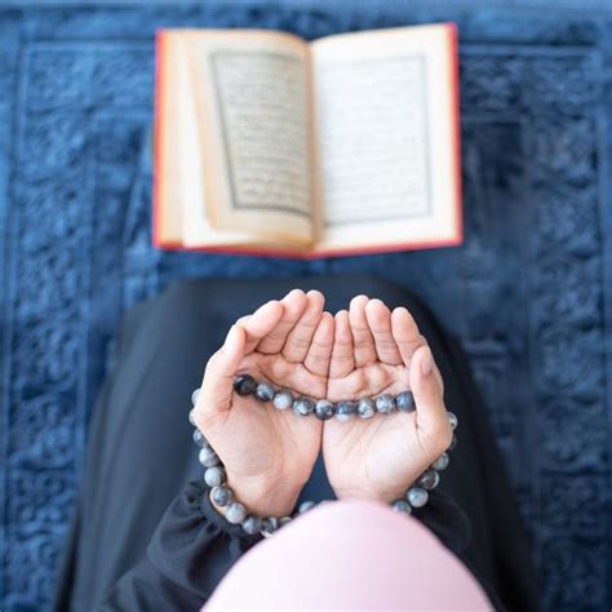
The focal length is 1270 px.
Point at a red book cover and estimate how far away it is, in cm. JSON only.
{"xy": [289, 252], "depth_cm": 120.0}
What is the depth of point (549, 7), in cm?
131.2
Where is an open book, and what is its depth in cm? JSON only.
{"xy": [306, 142], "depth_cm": 119.5}
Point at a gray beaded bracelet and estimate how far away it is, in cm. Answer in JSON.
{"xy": [274, 522], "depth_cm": 82.1}
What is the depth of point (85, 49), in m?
1.29
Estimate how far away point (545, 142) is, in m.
1.30
